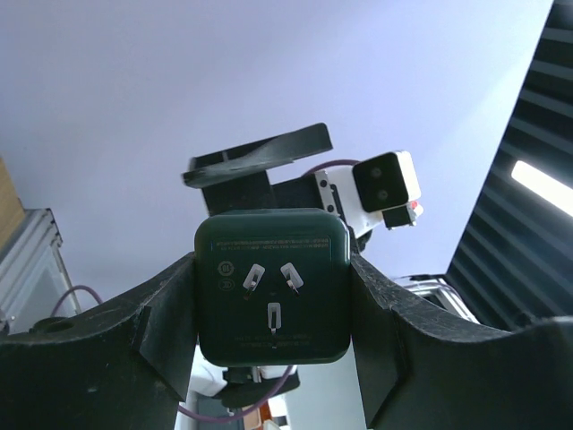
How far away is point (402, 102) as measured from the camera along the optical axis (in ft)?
2.252

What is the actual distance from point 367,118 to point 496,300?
256.7 cm

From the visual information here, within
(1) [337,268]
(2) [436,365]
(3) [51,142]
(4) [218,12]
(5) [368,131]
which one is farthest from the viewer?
(5) [368,131]

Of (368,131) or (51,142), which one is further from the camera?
(368,131)

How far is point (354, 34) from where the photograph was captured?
59.6 cm

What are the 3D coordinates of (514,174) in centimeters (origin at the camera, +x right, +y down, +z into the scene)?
(137.7, -28.0, 212.1)

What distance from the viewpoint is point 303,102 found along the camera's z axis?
0.646m

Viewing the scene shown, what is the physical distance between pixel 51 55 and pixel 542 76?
2244 mm

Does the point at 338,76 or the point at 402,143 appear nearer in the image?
the point at 338,76

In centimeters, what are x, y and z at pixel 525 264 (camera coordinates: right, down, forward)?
(161.1, 30.3, 235.7)

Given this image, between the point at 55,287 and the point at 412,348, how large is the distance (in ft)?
2.669

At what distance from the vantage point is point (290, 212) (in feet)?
0.428

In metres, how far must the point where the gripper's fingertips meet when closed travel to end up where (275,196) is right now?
0.121

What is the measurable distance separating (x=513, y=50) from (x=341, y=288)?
77.6 centimetres

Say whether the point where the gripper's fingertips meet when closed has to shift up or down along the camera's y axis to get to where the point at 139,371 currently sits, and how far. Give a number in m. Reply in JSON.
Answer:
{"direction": "down", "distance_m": 0.020}

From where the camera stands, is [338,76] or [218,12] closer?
[218,12]

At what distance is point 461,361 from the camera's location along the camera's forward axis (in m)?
0.048

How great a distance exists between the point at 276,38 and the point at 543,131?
1.997 meters

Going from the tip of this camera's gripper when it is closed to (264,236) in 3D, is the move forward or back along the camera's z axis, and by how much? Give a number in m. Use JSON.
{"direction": "back", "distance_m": 0.025}

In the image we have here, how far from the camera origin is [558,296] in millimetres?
2102

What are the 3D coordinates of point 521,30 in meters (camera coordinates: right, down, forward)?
(0.439, -0.359, 0.655)

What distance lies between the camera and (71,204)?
2.180 ft

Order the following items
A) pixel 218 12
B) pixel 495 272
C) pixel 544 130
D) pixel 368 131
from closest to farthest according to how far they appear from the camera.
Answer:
pixel 218 12 < pixel 368 131 < pixel 544 130 < pixel 495 272

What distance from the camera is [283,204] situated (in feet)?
0.927

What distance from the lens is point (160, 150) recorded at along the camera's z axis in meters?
0.642

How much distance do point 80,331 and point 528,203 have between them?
8.760ft

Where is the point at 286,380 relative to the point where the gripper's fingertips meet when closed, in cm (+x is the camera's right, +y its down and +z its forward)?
(0.3, 23.0, 38.7)
